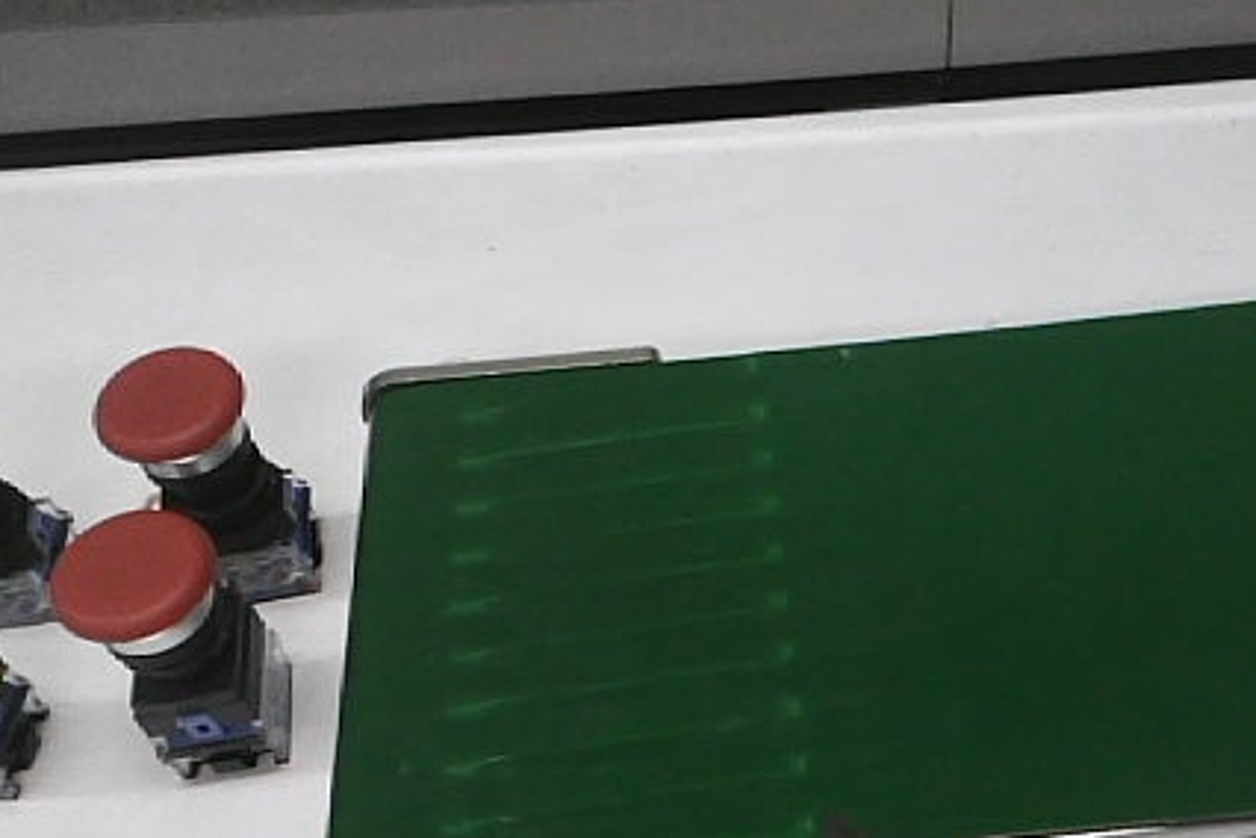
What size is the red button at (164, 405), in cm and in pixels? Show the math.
Actual size ~ 3.7 cm
Opposite edges: (98, 405), (243, 405)
Size in the image = 243 - 98 = 145 px
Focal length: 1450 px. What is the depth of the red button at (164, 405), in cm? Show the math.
Depth = focal length * actual size / size in the image = 1450 * 3.7 / 145 = 37.0 cm
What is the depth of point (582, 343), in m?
0.488
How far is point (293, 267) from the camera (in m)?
0.511
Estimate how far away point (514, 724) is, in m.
0.330
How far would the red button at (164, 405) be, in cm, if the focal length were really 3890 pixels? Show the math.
Depth = focal length * actual size / size in the image = 3890 * 3.7 / 145 = 99.3 cm
